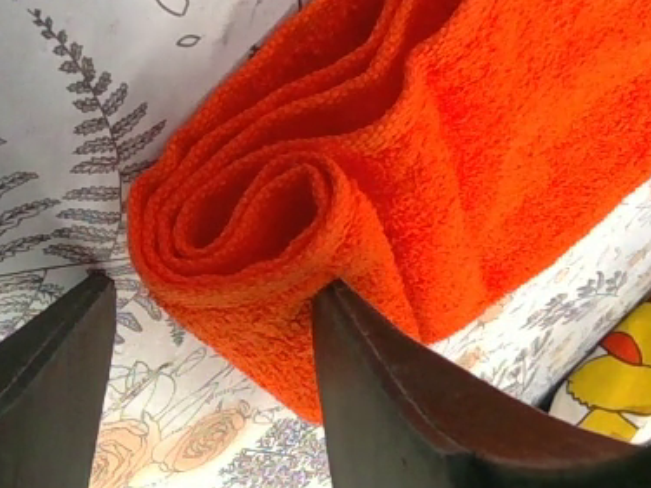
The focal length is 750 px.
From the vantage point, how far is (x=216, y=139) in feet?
0.43

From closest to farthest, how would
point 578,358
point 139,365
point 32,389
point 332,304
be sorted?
1. point 32,389
2. point 332,304
3. point 139,365
4. point 578,358

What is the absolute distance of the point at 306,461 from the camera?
0.29 m

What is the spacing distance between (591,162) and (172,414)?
0.13 m

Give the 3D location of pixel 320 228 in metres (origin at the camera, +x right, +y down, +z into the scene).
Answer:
(-0.001, -0.003, 0.131)

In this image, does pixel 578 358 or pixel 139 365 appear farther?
pixel 578 358

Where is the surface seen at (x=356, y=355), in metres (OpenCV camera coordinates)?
(0.004, 0.015, 0.104)

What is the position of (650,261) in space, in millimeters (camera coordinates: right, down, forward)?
(175, 8, 436)

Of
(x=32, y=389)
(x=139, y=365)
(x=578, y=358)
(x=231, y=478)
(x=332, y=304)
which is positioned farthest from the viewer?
(x=578, y=358)

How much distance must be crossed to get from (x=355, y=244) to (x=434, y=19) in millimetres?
44

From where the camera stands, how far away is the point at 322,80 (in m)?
0.14

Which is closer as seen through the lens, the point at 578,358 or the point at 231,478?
the point at 231,478

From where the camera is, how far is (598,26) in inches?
6.93

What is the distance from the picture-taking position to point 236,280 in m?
0.13

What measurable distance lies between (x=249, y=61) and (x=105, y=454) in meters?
0.11

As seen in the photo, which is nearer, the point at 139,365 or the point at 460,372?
the point at 460,372

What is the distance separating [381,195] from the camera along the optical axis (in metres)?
0.15

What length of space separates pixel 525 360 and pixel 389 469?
0.33 m

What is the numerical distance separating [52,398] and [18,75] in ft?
0.15

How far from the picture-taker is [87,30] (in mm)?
105

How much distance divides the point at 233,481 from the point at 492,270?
113 mm

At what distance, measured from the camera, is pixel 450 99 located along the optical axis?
0.15m

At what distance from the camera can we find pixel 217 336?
5.75 inches
